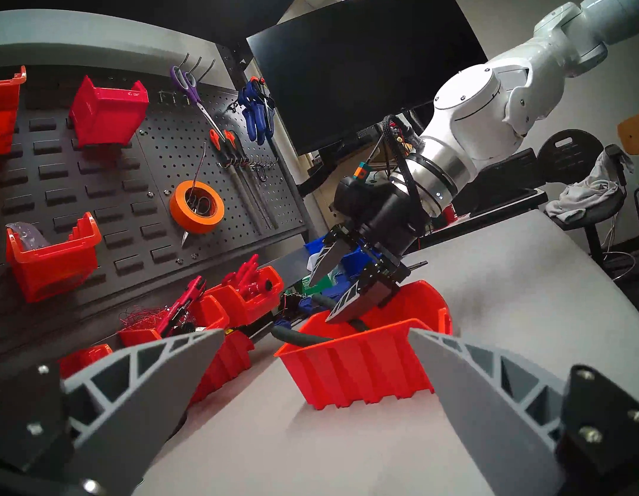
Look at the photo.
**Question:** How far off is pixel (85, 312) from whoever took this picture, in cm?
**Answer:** 40.8 cm, roughly.

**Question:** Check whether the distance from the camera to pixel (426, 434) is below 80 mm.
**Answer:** No

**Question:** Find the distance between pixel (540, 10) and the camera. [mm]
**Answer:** The camera is 1626 mm from pixel (540, 10).

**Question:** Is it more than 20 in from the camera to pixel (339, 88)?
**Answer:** Yes

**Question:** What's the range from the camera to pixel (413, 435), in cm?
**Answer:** Maybe 19.9 cm.

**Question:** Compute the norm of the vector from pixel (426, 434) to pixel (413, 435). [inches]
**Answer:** Somewhere around 0.4 in.

